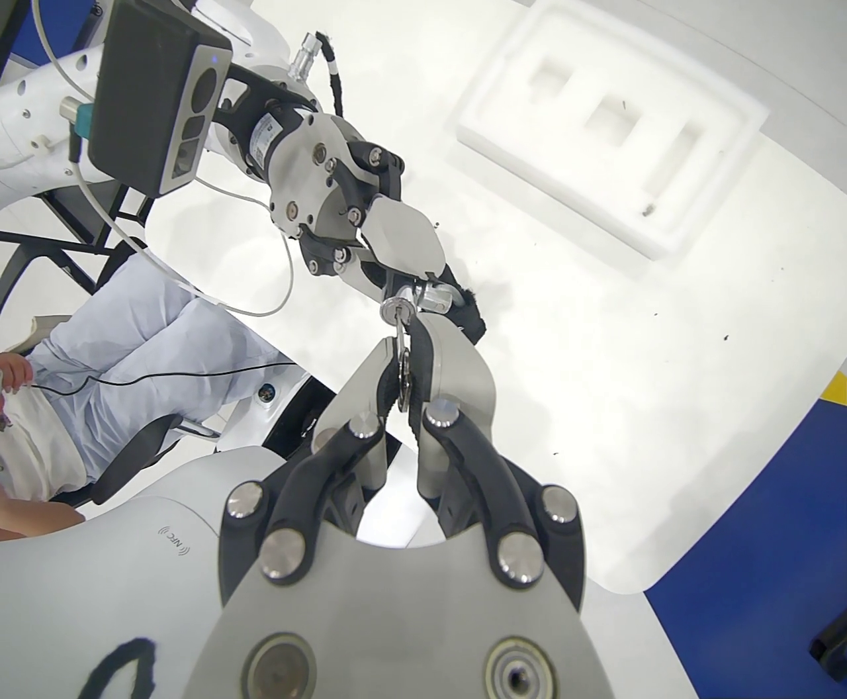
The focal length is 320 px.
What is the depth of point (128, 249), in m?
0.73
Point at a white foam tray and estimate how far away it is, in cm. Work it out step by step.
Pixel: (592, 110)
Edges: (561, 201), (659, 41)
Span in the image = √((659 − 561)² + (201 − 41)²) = 188 px
Physical span ≈ 21.8 cm
Depth = focal length × physical span ÷ span in the image = 320 × 21.8 ÷ 188 = 37.1 cm
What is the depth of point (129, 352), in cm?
66.2
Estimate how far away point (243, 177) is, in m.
0.49
